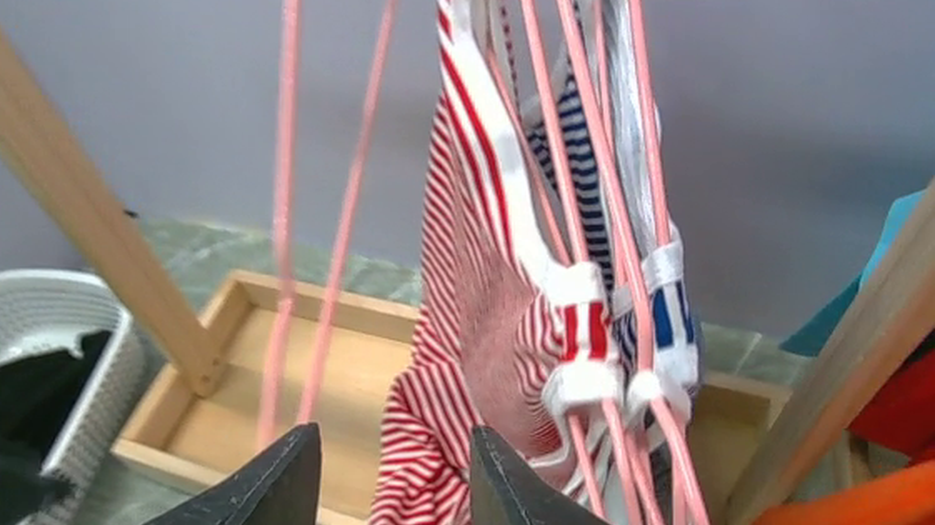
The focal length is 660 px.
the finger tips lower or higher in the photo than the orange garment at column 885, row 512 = higher
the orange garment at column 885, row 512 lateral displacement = 7.1 inches to the right
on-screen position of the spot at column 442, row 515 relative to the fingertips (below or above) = below
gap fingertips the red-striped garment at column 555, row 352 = 3.3 inches
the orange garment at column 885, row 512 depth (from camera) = 9.4 inches
